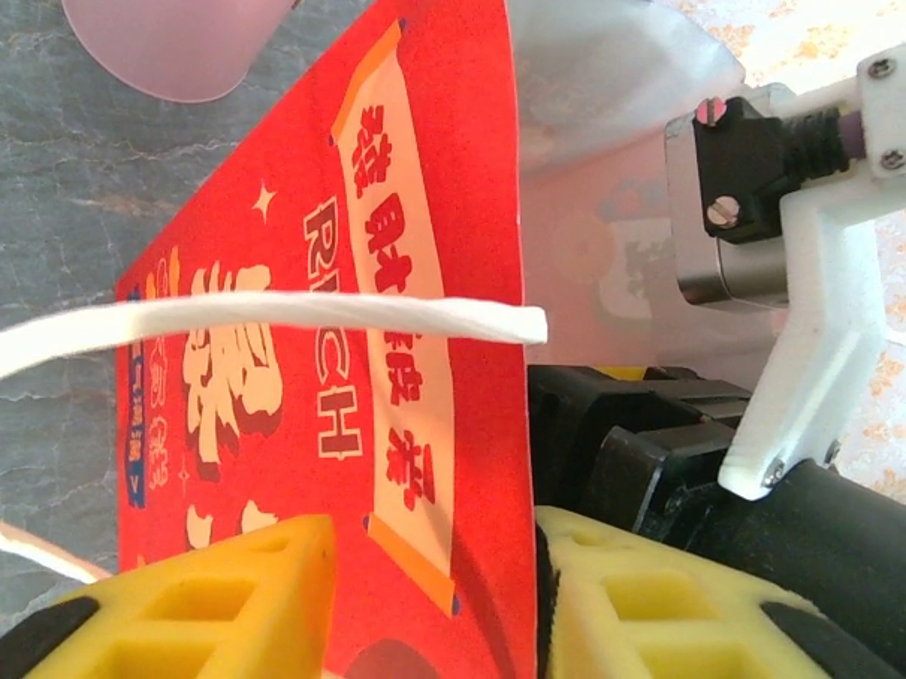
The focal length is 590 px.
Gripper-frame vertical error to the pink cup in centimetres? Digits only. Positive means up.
+7.6

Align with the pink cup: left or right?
left

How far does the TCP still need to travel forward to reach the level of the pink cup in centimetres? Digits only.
24.7

